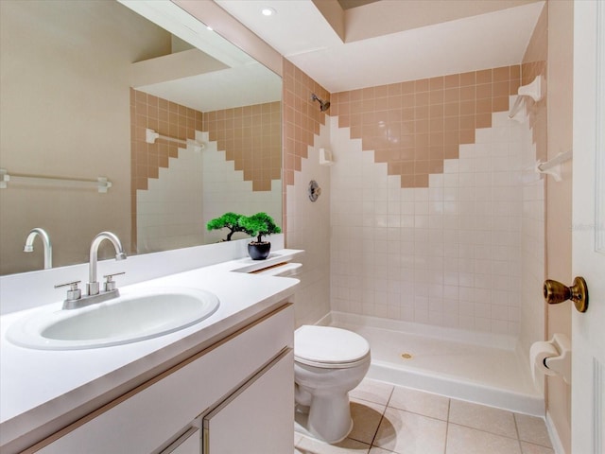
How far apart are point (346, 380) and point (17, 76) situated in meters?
1.69

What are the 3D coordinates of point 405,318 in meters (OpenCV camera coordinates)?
(0.89, 0.79, 2.88)

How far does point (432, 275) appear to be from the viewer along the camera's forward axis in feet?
9.12

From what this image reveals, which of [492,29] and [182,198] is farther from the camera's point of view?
[492,29]

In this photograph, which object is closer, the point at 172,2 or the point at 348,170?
the point at 172,2

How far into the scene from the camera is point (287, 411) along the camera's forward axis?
3.91ft

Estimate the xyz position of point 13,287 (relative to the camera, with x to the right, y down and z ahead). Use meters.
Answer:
(-0.84, 0.17, 0.96)

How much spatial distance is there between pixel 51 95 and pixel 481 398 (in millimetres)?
2523

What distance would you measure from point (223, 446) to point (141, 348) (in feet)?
1.29

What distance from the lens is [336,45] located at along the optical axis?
216 cm

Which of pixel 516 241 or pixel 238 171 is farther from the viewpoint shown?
pixel 516 241

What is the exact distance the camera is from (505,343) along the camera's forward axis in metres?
2.54

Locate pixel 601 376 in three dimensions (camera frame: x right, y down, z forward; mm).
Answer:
(512, 256, 566)

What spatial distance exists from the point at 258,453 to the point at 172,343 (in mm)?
561

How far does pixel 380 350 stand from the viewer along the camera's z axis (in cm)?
253

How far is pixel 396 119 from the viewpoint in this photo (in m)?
2.84

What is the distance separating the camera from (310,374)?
5.09 feet

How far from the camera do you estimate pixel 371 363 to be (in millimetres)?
2219

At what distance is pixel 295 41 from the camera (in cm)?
208

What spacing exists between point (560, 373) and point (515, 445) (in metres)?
0.93

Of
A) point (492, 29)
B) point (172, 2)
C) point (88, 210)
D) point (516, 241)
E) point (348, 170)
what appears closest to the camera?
point (88, 210)

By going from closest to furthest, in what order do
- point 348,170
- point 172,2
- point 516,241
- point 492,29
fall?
point 172,2 → point 492,29 → point 516,241 → point 348,170

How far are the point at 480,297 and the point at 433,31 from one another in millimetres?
1948
